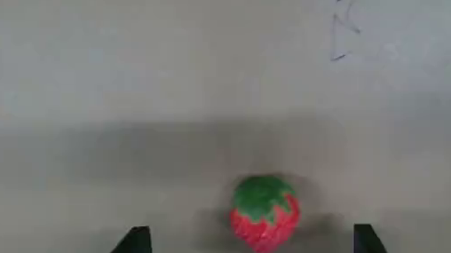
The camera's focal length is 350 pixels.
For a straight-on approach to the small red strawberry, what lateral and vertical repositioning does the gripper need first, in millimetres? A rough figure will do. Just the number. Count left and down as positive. (-4, -8)
